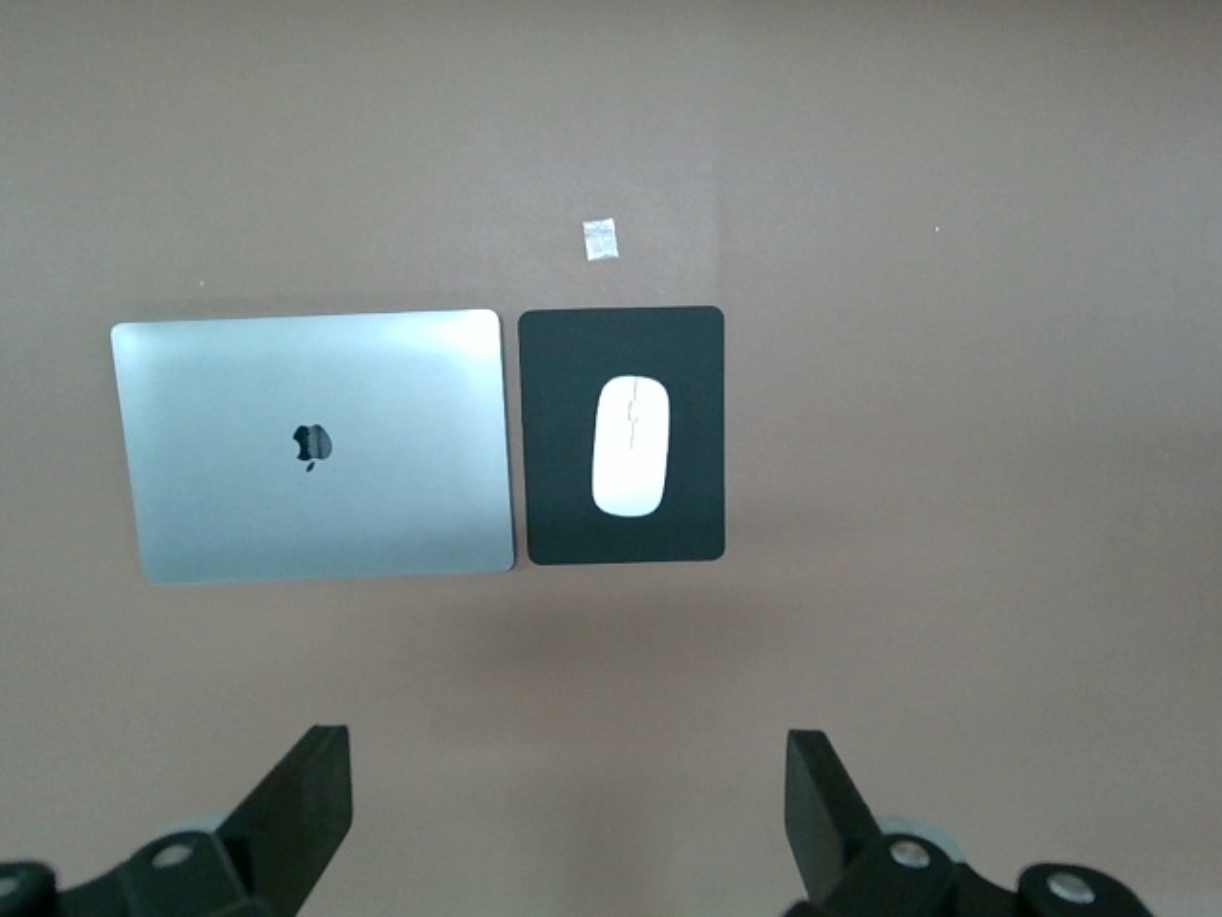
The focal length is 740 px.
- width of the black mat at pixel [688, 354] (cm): 16.0
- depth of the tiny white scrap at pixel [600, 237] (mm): 572
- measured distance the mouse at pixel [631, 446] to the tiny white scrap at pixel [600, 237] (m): 0.164
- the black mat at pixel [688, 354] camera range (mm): 587
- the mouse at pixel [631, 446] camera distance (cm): 59.6
